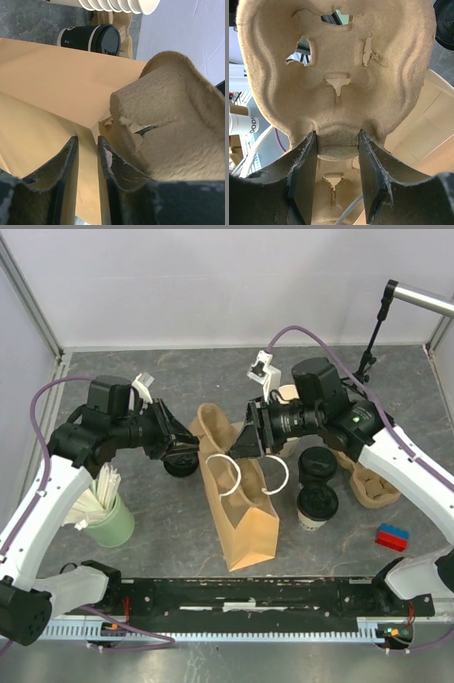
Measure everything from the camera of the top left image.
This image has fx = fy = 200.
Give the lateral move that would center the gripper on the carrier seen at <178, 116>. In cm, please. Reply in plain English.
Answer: The TCP must translate sideways to align with the carrier seen at <178, 116>, by 5.4 cm right.
